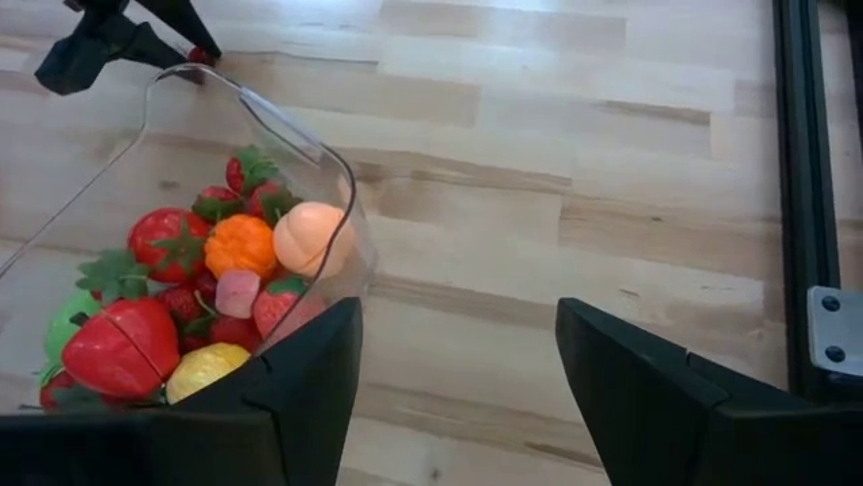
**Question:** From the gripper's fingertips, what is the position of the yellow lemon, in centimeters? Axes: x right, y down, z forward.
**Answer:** (-14.5, 5.4, 15.7)

